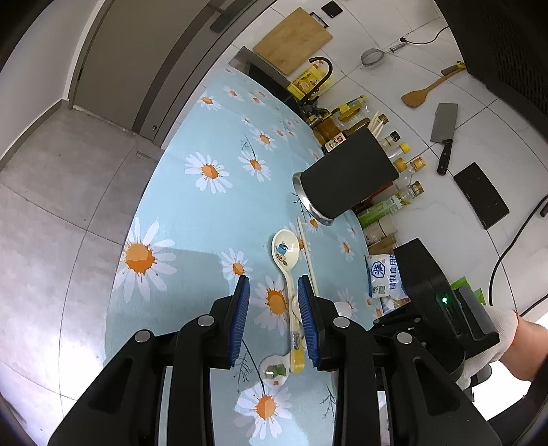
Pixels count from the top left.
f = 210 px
How far away from the viewer does the spot at pixel (451, 196) sit? Round it. Tell me briefly. About 40 cm.
What's the distance to the spot at pixel (141, 149) from the camera position? Round it. Tell me briefly. Approximately 115 cm.
Find the real distance, not the image one, between the spot at pixel (451, 196) and the spot at pixel (313, 241). Round it. Tell me briefly. Looks like 42 cm.
Determine whether the spot at pixel (275, 107) or the spot at pixel (354, 84) is closer to the camera. Tell me briefly. The spot at pixel (275, 107), I think.
What's the spatial distance between the spot at pixel (323, 124) and the spot at pixel (354, 84)? Round it. Tell me briefly. About 45 cm, straight-line.
Between the spot at pixel (323, 124) and the spot at pixel (313, 241), which is nearer the lens? Answer in a sentence. The spot at pixel (313, 241) is in front.
Tell me the distance from the viewpoint to the spot at pixel (364, 321). Round it. Tell me briefly. 32 cm or so.
